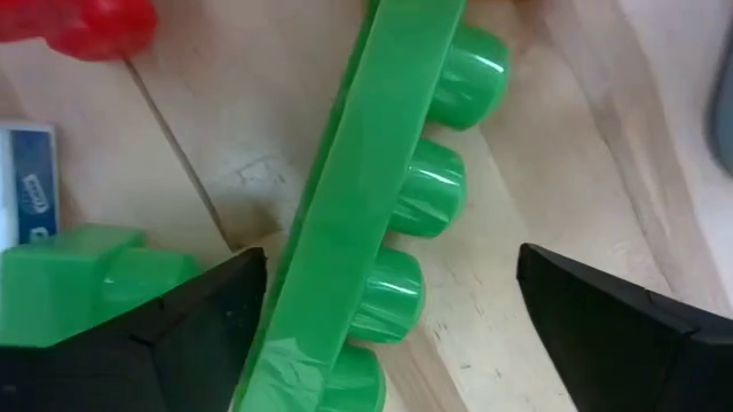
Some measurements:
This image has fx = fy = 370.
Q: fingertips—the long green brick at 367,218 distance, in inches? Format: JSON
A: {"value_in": 0.9}
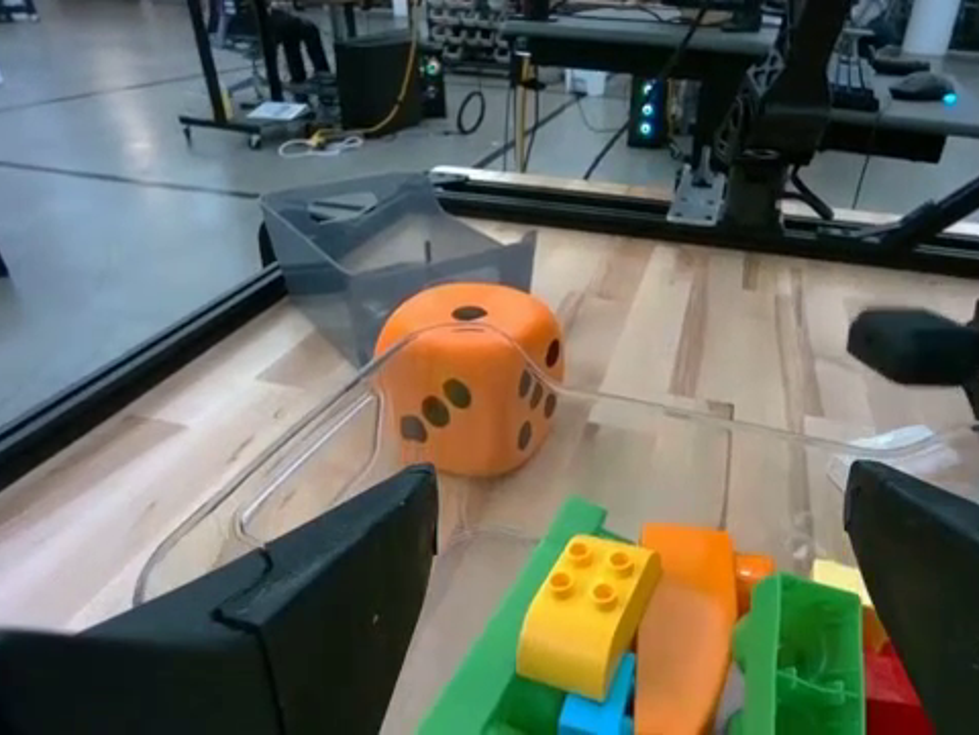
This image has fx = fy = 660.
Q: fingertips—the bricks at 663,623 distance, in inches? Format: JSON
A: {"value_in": 5.8}
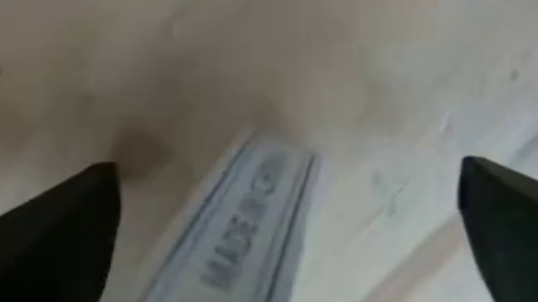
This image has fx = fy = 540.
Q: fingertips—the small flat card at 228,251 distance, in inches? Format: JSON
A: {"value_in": 1.2}
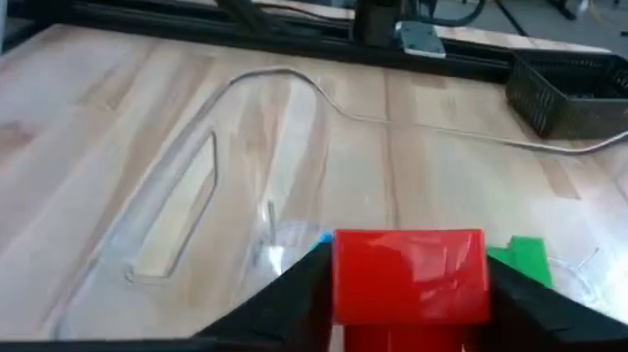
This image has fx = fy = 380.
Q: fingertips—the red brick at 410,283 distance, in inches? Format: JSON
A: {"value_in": 1.2}
